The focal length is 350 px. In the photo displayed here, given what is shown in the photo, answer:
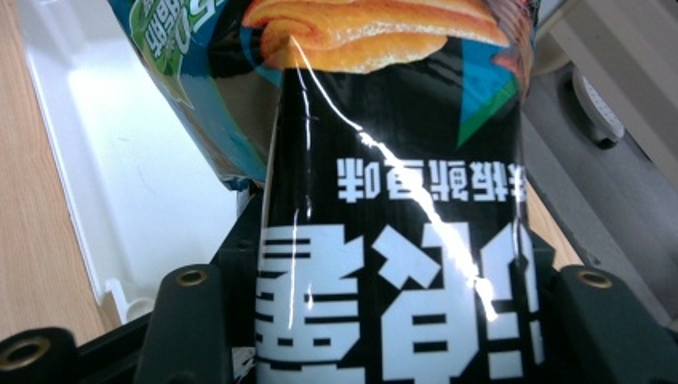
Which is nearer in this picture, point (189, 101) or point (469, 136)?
point (469, 136)

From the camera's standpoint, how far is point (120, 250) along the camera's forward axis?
0.874 feet

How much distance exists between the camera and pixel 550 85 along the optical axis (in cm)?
168.8

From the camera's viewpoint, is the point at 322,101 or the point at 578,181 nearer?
the point at 322,101

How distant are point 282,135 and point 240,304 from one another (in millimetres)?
38

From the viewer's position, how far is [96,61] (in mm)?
325

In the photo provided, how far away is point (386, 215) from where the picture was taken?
6.1 cm

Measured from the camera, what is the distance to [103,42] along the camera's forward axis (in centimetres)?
33.1

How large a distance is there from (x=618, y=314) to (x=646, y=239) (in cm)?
185.1

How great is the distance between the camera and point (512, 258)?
0.063 metres

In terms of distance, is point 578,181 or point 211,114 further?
point 578,181

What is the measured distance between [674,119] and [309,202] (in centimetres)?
144.1

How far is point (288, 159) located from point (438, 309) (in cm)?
3.7

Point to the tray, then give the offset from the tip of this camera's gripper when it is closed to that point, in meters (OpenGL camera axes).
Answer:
(120, 168), offset (-0.193, 0.026, -0.181)

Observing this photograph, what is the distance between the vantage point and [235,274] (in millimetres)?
78

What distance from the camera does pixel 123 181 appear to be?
0.290 metres

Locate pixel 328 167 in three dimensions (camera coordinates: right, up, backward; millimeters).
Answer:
(-2, 4, -61)

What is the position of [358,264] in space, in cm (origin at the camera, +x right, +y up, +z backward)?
(0.4, -1.3, -6.0)

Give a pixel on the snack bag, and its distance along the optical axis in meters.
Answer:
(392, 199), 0.062 meters
